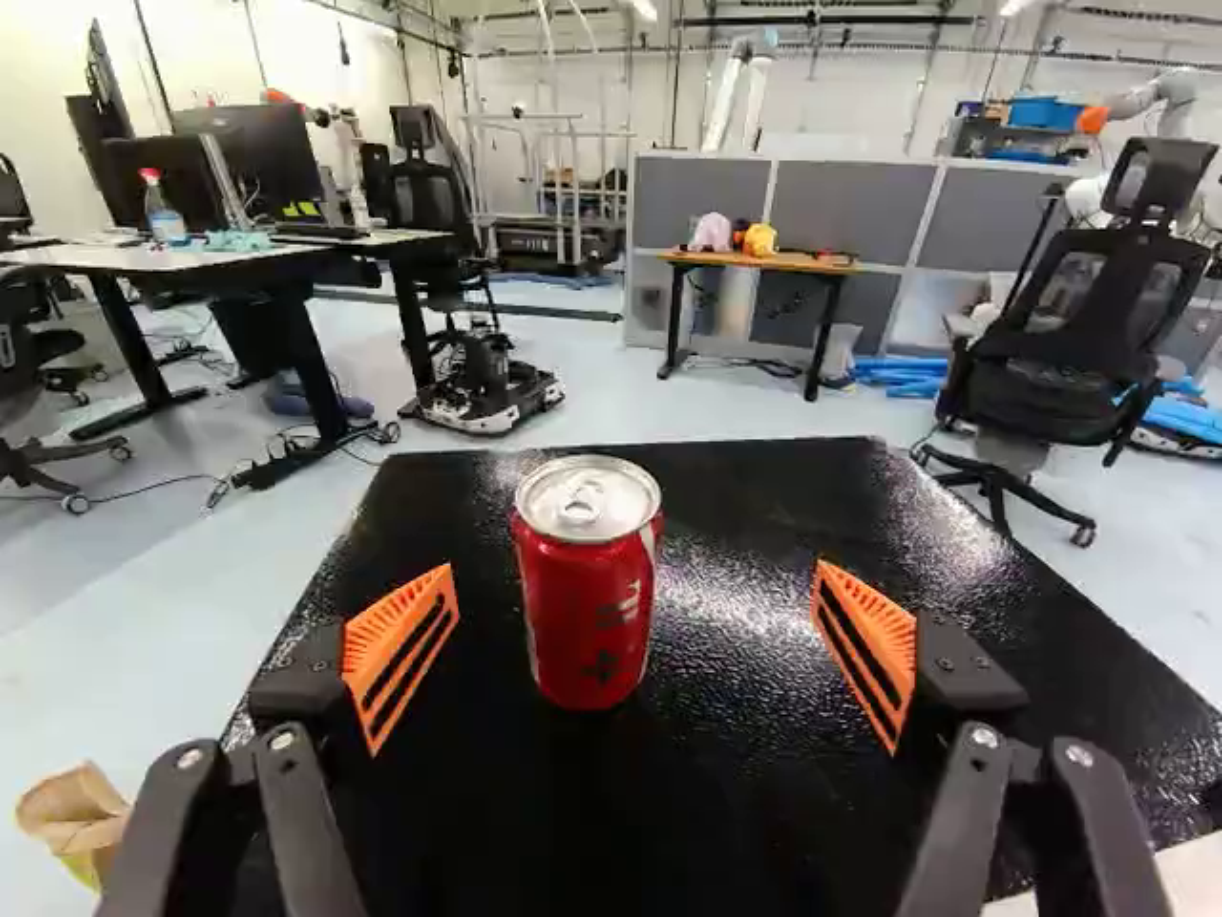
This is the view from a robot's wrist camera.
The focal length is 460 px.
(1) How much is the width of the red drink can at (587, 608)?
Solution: 5 centimeters
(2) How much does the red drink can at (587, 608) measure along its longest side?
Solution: 12 centimeters
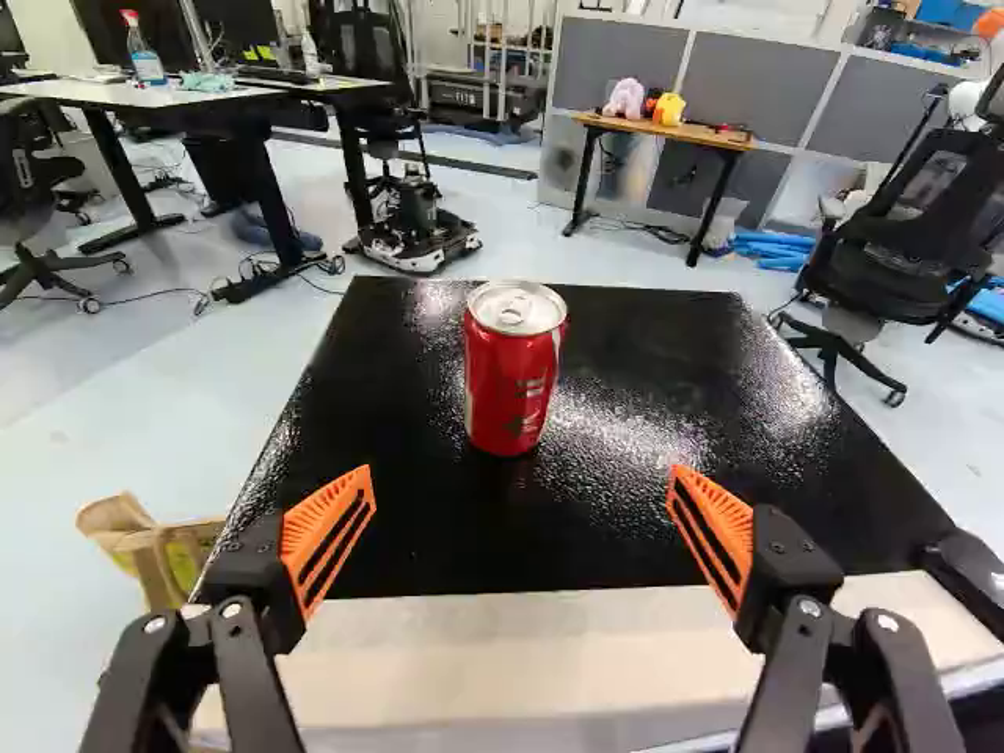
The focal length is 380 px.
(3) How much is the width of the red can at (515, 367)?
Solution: 6 centimeters
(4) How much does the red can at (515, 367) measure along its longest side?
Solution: 12 centimeters
